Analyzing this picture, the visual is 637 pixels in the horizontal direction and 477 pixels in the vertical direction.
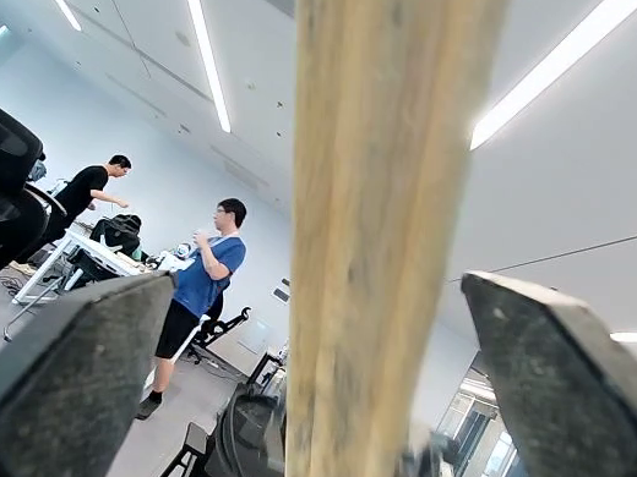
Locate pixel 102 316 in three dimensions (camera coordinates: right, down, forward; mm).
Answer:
(-39, 14, 65)

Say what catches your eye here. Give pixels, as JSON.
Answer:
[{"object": "wooden bar", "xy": [381, 218]}]

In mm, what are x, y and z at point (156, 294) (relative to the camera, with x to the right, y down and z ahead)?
(-38, 13, 85)

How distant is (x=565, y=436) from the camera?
6.1 centimetres

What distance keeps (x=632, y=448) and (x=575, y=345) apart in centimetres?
1.6

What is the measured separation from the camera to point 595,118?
1764mm

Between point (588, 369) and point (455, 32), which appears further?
point (588, 369)

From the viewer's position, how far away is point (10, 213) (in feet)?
2.918

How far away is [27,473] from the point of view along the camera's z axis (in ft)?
0.155

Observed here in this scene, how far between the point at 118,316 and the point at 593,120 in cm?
222.7

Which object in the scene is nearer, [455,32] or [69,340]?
[455,32]

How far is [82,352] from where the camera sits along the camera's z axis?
59 millimetres

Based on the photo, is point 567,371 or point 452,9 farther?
point 567,371

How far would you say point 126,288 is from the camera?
0.247ft

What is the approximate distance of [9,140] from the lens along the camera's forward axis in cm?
87.0

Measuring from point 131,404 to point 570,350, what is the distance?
8.1cm

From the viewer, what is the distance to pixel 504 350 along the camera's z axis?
7.9cm

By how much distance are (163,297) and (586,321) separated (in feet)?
0.291
